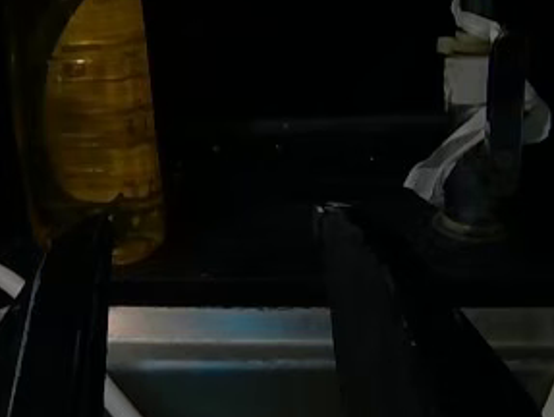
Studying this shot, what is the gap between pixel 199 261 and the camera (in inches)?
17.40

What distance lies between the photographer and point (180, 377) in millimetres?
410

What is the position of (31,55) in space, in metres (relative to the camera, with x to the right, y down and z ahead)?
(-0.134, -0.084, 0.409)

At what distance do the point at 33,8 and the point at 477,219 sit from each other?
0.851ft

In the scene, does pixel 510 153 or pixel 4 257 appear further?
pixel 4 257

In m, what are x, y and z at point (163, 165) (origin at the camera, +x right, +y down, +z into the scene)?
(-0.071, -0.028, 0.486)

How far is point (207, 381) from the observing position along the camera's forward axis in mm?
410

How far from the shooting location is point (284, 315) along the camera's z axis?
417 millimetres

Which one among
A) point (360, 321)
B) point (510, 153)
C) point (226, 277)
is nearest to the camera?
point (360, 321)

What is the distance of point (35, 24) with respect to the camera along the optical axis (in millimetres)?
399

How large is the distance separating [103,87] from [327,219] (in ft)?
1.063

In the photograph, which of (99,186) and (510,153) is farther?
(99,186)

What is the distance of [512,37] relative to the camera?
1.138 ft

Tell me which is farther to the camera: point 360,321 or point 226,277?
point 226,277

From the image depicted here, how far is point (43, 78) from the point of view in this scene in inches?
16.31

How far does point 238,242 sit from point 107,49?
0.439 ft

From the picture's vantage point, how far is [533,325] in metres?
0.409

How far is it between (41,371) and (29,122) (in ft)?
1.241

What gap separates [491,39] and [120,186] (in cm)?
20.7

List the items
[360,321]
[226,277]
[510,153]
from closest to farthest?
1. [360,321]
2. [510,153]
3. [226,277]

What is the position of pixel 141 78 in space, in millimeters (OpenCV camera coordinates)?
(-73, -71, 413)

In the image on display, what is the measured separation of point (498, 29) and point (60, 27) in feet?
0.721

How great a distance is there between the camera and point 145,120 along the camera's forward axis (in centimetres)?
42.3
